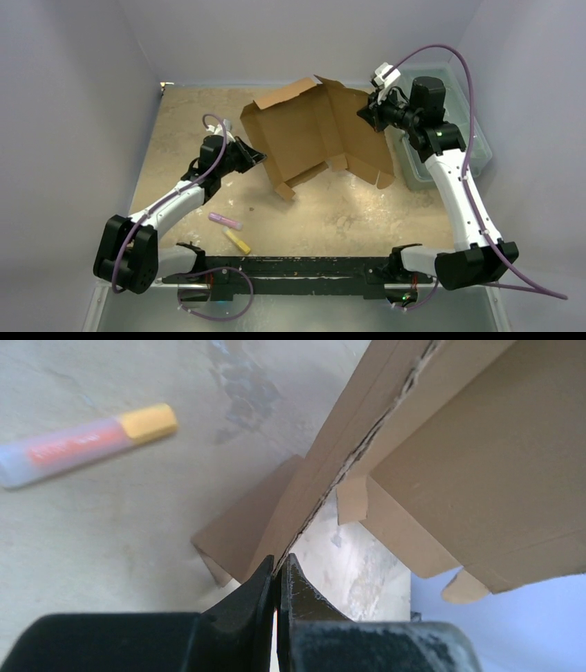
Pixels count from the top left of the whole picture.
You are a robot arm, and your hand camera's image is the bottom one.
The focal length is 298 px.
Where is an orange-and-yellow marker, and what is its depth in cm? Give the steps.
Pixel: (83, 443)
Endpoints: (81, 425), (91, 462)
Span in pixels = √((91 - 81)² + (462 - 425)²) = 38 px
Real span ≈ 2.4 cm
Depth = focal length × real span / span in pixels = 298 × 2.4 / 38 = 18.8 cm
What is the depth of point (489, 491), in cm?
33.1
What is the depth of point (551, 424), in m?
0.26
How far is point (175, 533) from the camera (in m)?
0.25
